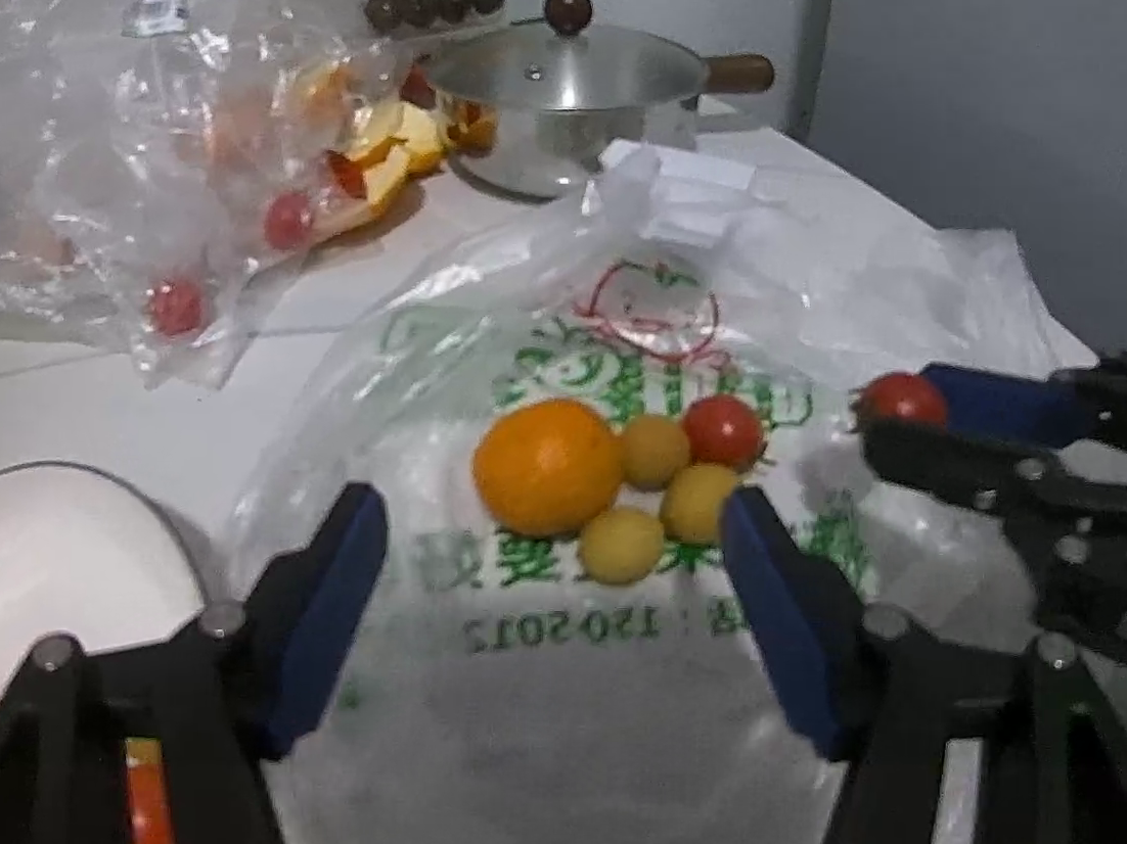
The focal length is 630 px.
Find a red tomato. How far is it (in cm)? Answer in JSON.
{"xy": [726, 433], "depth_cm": 19.8}
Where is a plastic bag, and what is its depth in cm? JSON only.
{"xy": [90, 133], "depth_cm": 21.1}
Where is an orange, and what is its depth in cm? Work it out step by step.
Location: (550, 461)
Edge pixels: (489, 511), (606, 424)
Span in pixels = √((606 - 489)² + (511 - 424)²) = 146 px
True span ≈ 4.2 cm
Depth = focal length · true span / span in pixels = 630 · 4.2 / 146 = 18.1 cm
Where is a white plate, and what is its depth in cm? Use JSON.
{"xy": [39, 548], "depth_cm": 16.2}
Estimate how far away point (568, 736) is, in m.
0.145
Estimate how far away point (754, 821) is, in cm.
12.1
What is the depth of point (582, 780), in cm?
13.5
